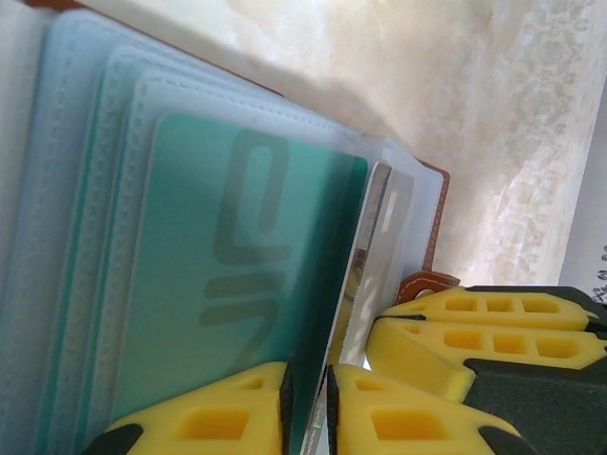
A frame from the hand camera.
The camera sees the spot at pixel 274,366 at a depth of 8.6 cm.
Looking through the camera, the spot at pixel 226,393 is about 7.4 cm away.
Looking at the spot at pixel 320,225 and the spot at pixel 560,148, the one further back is the spot at pixel 560,148.
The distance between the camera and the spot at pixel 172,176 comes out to 6.0 cm.
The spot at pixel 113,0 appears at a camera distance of 6.2 cm.
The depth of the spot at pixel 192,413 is 7.0 cm.
